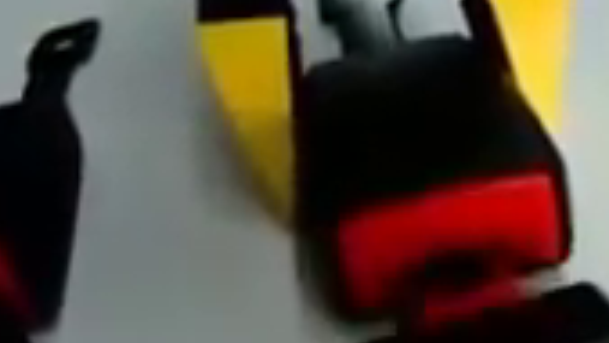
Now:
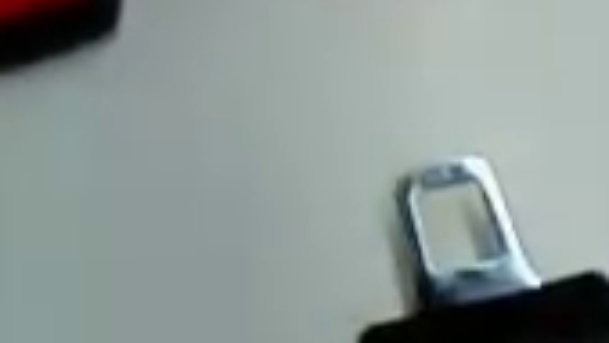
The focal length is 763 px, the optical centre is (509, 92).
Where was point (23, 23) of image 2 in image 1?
out of view
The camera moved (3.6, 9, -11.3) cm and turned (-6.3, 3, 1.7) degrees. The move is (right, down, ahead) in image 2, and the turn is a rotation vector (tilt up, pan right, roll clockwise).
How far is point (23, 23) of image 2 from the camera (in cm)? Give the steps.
Match in image 1: out of view, so can't triangulate
Estimated depth ~ 20.1 cm
